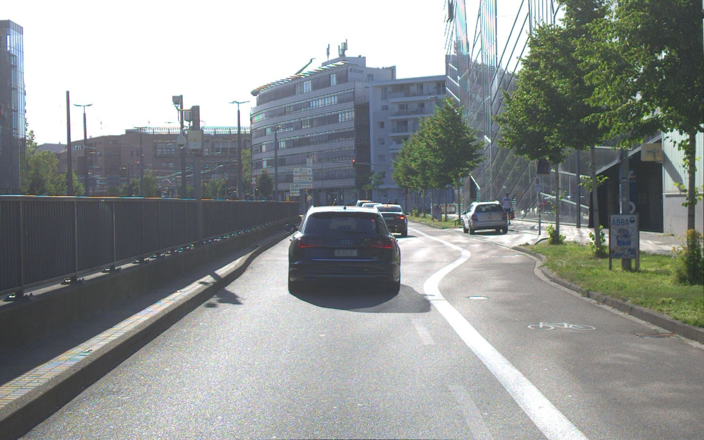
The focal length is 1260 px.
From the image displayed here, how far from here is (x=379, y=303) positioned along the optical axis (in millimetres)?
18661

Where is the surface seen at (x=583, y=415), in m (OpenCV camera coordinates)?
(1.69, 1.44, 9.11)

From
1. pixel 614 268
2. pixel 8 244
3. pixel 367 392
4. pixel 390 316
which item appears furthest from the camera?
pixel 614 268

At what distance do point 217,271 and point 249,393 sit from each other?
1364 cm

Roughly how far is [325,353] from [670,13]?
9.37m

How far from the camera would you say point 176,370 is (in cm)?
1121

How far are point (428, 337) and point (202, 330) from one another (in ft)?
8.79

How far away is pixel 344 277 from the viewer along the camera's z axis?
19360mm

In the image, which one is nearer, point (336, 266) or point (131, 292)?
point (131, 292)

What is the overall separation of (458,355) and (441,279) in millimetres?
11960

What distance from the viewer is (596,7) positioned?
2943cm

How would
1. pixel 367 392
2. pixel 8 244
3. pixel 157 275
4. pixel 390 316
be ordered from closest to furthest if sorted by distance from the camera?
pixel 367 392 < pixel 8 244 < pixel 390 316 < pixel 157 275

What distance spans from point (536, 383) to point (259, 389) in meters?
2.33

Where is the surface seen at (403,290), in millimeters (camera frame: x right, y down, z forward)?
(864, 1189, 20132)

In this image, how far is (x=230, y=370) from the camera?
11.3m

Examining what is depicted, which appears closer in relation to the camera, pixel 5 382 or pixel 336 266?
pixel 5 382

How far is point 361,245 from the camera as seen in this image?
19.4 meters

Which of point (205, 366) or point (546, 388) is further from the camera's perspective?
point (205, 366)

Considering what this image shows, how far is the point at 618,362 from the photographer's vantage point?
39.7 feet

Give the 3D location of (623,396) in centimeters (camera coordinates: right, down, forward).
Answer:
(216, 143, 994)

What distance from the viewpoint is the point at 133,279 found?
16.9m

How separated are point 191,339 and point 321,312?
3.58 m

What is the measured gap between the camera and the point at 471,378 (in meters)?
10.9
